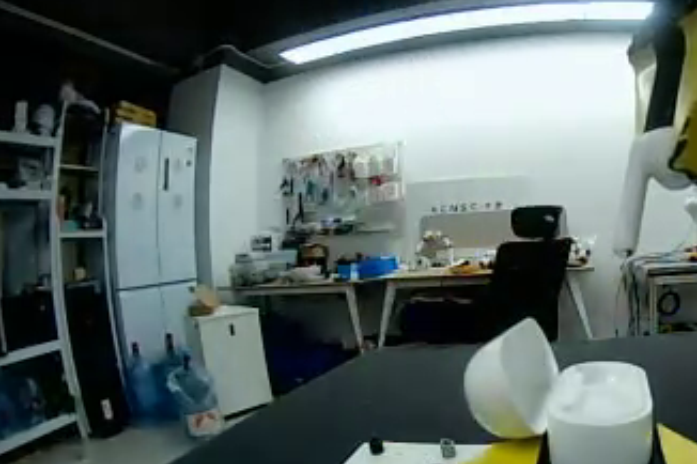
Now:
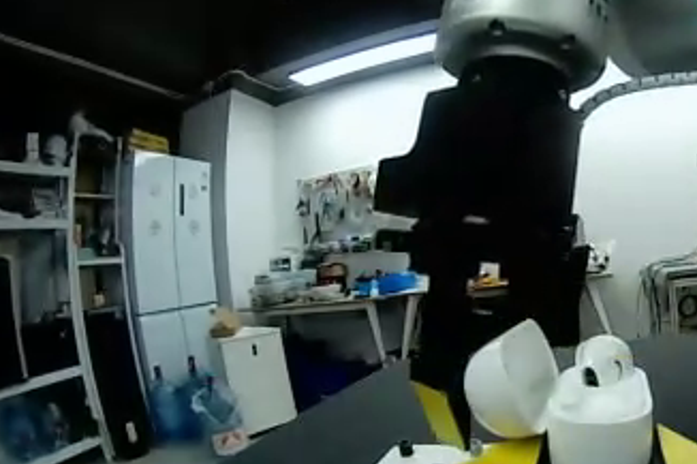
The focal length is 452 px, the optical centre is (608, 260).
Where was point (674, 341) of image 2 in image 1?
[660, 340]
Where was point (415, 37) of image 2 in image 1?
[410, 20]
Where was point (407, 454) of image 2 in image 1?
[377, 452]
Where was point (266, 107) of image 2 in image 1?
[255, 84]
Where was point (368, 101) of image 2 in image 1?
[358, 82]
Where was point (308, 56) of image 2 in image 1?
[301, 34]
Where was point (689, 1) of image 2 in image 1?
moved
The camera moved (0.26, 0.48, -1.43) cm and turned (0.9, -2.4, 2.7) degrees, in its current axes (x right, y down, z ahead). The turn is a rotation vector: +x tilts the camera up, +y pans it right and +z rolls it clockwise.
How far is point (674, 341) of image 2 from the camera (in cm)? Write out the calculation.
In image 1: (660, 340)
Lens distortion: small
Corrected for the turn = (660, 340) rotated by (-0.9, 2.4, -2.7) degrees = (683, 345)
Shift in x = 683 - 674 = 9 px, too small to triangulate
Estimated depth ≈ 68.5 cm
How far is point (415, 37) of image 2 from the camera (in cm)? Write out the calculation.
In image 1: (410, 20)
Lens distortion: too large to triangulate
Estimated depth ≈ 260.9 cm
